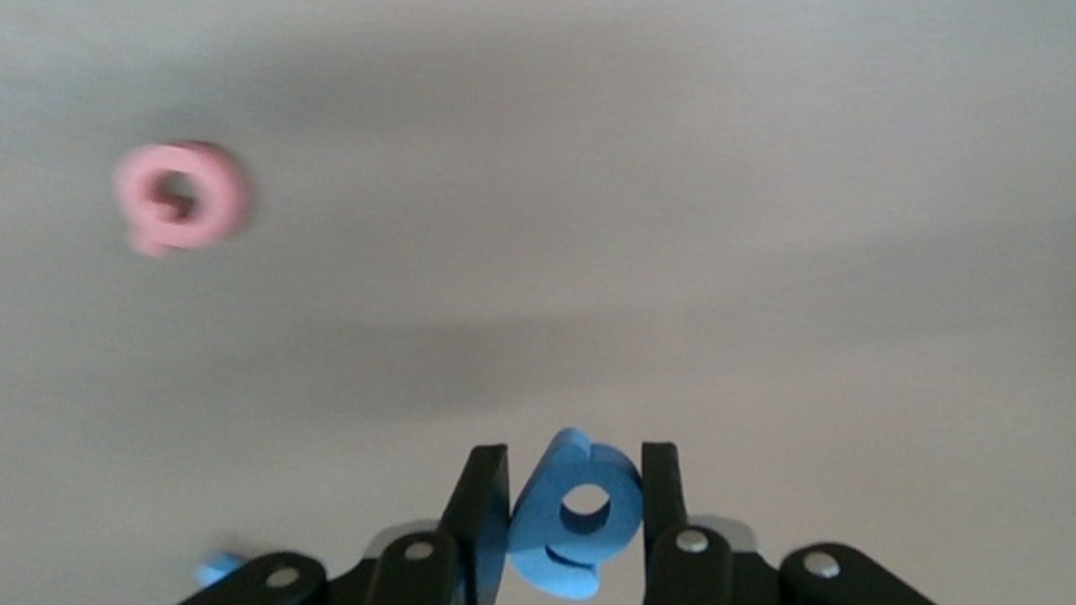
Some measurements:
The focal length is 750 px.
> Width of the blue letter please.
24 mm
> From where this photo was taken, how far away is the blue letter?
156 mm
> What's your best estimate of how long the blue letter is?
34 mm
